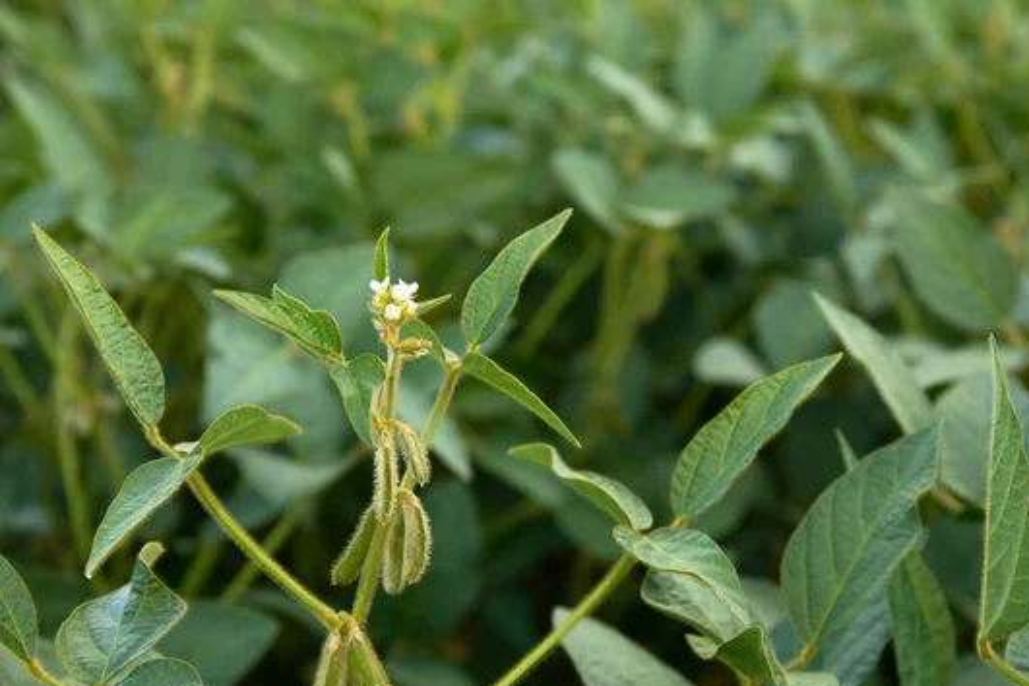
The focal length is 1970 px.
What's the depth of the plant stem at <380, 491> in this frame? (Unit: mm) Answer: The depth is 518 mm.
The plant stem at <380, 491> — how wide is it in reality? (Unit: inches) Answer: About 0.2 in.
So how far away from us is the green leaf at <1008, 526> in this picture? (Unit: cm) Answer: Looks like 53.0 cm.
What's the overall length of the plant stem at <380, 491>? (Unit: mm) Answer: Around 73 mm long.
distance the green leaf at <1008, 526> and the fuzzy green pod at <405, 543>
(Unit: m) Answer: Estimated: 0.162 m.
